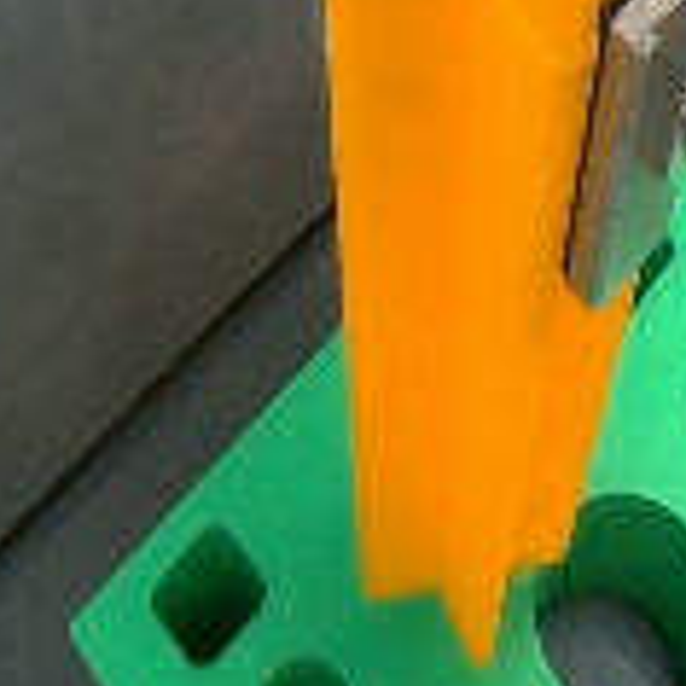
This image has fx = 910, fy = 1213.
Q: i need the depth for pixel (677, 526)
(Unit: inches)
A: Pixel (677, 526) sits 10.2in from the camera.
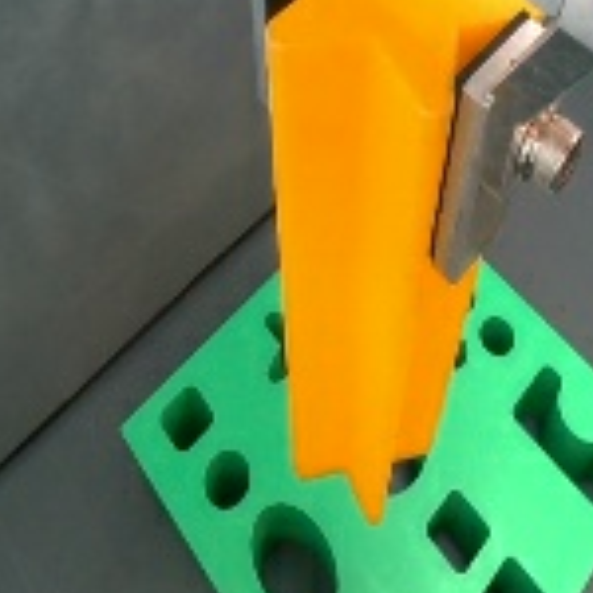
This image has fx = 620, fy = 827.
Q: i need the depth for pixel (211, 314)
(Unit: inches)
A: Pixel (211, 314) sits 18.3in from the camera.
